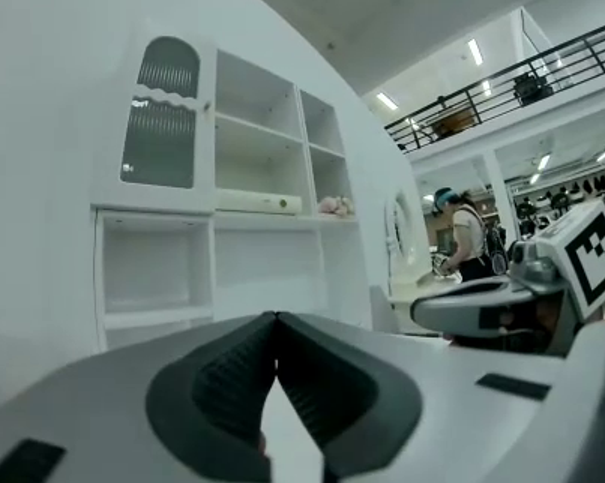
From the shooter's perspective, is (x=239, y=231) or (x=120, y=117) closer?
(x=120, y=117)

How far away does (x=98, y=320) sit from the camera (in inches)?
13.81

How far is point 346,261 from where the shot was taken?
1.082 metres

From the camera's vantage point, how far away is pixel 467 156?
10.496 ft

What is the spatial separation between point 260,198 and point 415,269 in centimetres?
164.7

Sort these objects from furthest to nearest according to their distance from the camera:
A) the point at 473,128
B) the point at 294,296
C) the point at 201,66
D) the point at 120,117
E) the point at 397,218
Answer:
the point at 473,128 → the point at 397,218 → the point at 294,296 → the point at 201,66 → the point at 120,117

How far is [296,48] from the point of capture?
4.121 feet

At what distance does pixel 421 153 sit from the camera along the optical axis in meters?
3.689

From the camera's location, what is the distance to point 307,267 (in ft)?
3.625

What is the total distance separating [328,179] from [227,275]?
63.2 centimetres

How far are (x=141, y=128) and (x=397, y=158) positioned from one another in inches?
92.25

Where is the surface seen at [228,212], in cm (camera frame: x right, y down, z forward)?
(-19.7, -7.6, 58.1)

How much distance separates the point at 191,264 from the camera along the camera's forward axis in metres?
0.659

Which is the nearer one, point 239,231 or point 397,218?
point 239,231

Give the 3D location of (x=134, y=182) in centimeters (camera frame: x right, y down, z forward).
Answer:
(-37.1, -12.1, 40.6)

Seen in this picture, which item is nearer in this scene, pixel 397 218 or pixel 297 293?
pixel 297 293

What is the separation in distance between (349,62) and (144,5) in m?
4.294

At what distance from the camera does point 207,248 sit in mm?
546

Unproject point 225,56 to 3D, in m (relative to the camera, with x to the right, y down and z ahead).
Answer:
(-0.263, -0.664, 0.612)

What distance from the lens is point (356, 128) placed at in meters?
1.667

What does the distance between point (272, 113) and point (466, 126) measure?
4044 mm

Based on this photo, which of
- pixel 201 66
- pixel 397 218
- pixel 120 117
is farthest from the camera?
pixel 397 218

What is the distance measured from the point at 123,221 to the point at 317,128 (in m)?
0.992
